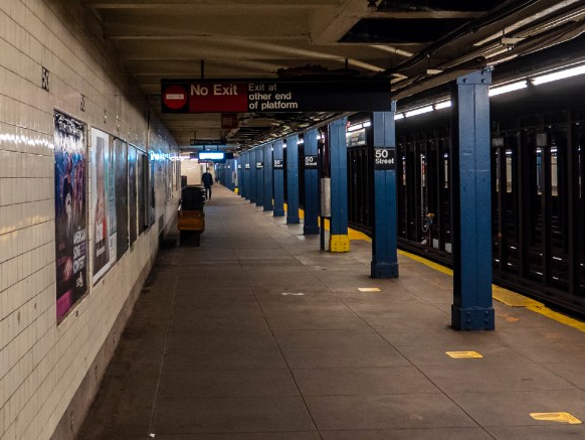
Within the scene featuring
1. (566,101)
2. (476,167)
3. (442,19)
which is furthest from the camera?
(566,101)

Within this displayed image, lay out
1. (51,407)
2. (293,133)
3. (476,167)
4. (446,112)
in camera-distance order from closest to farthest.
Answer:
1. (51,407)
2. (476,167)
3. (446,112)
4. (293,133)

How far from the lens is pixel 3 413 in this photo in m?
4.10

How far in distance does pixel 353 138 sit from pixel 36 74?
72.7ft

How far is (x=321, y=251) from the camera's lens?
65.3ft

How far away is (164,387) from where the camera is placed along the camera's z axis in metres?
7.57

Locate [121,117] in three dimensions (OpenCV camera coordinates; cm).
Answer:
(-228, -137, 1023)

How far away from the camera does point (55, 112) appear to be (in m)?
5.36

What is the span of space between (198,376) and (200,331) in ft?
7.15

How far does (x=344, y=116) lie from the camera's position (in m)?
18.2

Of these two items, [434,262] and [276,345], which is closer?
[276,345]

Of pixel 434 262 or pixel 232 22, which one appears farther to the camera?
pixel 434 262

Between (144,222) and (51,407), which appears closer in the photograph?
(51,407)

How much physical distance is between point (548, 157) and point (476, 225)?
3706 mm

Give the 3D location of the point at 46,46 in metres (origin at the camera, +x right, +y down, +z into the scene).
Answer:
(-1.65, -1.16, 5.11)

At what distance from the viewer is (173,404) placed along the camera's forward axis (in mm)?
7025

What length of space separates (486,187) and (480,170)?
0.24 meters

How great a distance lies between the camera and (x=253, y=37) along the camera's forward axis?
8.49 m

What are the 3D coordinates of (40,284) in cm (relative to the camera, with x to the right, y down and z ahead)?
(-158, 40, 489)

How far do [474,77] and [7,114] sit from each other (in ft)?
24.0

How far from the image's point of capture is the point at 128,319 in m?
10.8

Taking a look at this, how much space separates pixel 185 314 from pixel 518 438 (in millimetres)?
6103

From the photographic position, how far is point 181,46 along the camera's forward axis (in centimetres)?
984
